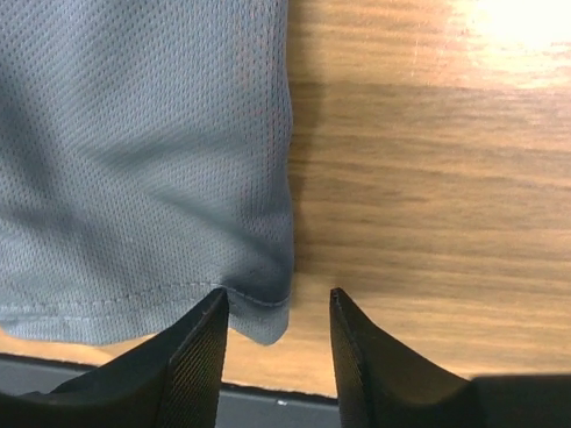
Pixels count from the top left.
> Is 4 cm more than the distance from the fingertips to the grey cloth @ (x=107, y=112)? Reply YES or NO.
NO
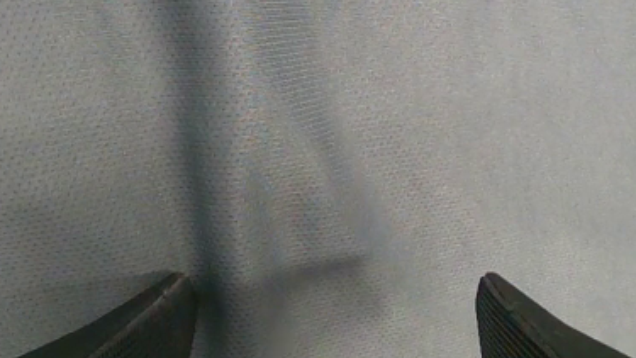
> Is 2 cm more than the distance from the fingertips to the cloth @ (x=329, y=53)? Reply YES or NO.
NO
